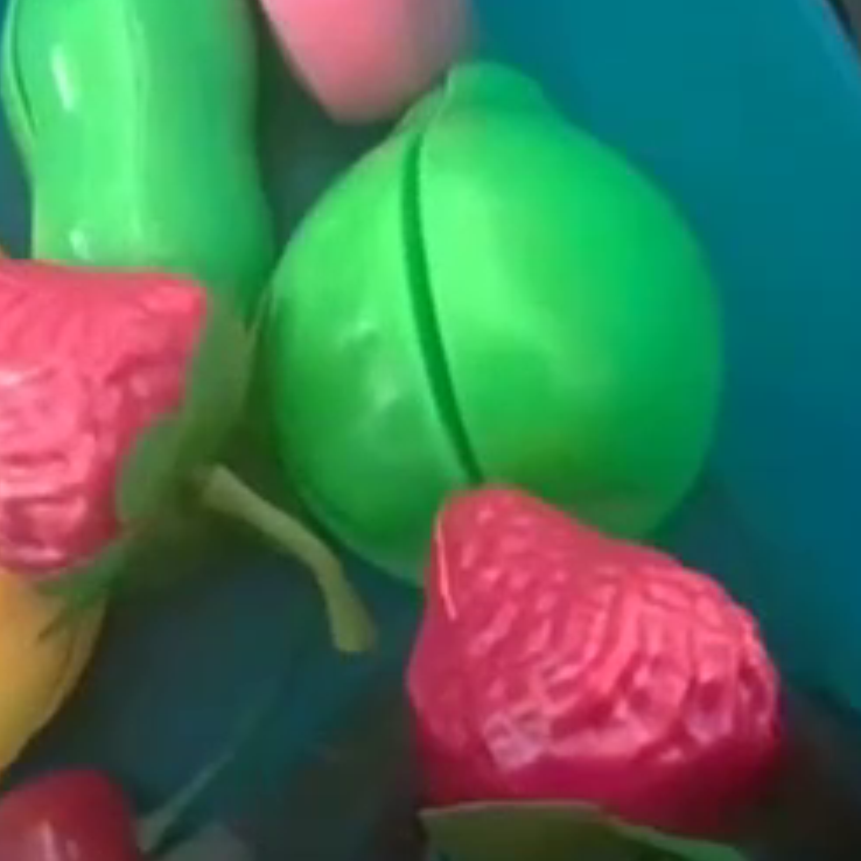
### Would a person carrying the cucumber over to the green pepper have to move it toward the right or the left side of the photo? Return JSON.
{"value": "right"}

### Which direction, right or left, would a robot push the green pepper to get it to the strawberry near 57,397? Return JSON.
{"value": "left"}

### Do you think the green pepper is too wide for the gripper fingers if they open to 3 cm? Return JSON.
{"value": true}

